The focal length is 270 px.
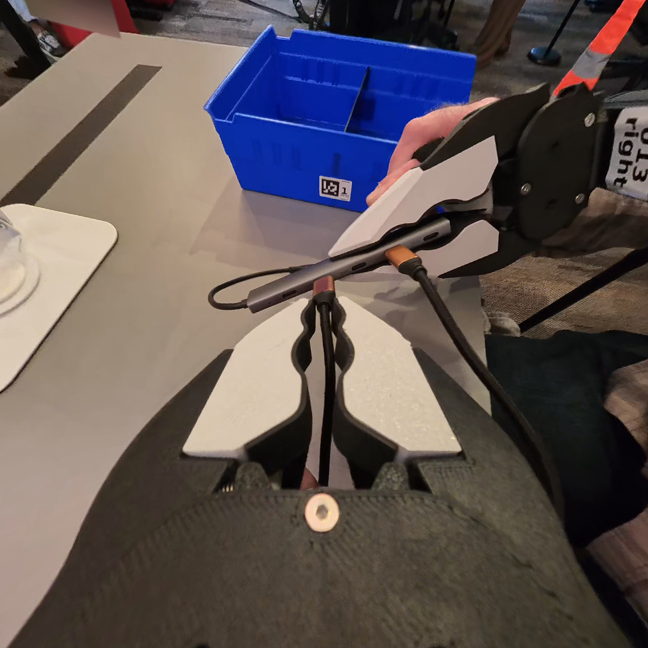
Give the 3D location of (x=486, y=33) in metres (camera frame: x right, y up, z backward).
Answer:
(1.136, 2.024, -1.897)

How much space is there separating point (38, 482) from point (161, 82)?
2.063 feet

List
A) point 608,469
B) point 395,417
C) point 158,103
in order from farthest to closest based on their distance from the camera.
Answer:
point 158,103 → point 608,469 → point 395,417

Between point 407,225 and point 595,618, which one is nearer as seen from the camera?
point 595,618

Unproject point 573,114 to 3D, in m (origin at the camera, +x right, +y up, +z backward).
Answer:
(0.128, 0.108, -0.140)

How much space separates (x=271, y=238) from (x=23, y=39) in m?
2.572

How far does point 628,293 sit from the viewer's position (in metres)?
1.159

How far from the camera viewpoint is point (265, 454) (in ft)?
0.216

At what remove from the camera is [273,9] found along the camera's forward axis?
2317 mm

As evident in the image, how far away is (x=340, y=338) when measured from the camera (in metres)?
0.100

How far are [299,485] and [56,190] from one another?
19.07 inches

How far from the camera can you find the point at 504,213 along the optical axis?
0.165 metres

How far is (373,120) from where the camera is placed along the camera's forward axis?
1.400ft

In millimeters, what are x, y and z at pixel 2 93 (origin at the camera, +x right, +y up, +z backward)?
(-1974, 1413, -1668)

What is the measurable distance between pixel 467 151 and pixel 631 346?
35.2cm

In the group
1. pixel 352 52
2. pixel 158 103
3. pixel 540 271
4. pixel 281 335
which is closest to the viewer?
pixel 281 335

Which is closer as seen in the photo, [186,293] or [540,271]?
[186,293]

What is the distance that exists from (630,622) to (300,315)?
1.231ft

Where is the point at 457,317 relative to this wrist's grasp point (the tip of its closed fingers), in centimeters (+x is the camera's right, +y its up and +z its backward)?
(14.7, -0.3, -15.8)

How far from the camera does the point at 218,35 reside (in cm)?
210.3

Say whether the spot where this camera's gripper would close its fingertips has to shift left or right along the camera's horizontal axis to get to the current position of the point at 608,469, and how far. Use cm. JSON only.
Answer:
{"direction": "right", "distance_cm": 27.6}

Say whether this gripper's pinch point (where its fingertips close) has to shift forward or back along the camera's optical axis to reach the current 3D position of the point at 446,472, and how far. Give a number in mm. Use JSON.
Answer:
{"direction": "back", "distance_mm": 84}

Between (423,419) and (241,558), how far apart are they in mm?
49

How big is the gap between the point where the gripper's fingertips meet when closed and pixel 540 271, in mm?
1458

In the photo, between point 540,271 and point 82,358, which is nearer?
point 82,358

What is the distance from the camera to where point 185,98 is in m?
0.470

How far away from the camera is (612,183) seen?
15.2cm
